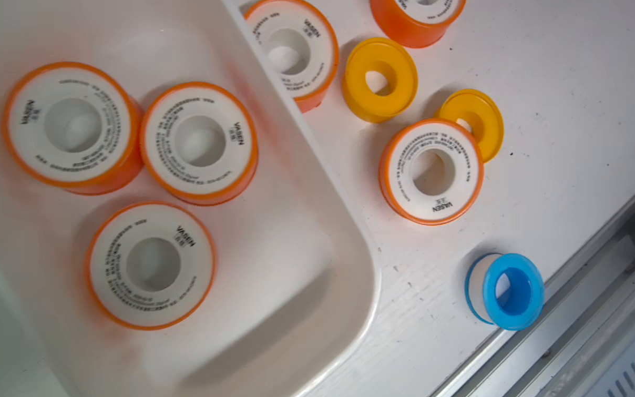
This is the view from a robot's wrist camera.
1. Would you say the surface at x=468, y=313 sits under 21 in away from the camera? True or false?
True
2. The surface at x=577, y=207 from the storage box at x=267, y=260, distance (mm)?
My estimate is 272 mm.
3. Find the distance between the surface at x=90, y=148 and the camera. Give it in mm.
Maybe 228 mm.
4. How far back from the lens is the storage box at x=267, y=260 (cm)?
It's roughly 24.9 cm from the lens.
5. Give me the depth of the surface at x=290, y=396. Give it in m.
Somewhere near 0.181 m.
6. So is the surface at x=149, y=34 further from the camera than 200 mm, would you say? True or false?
True
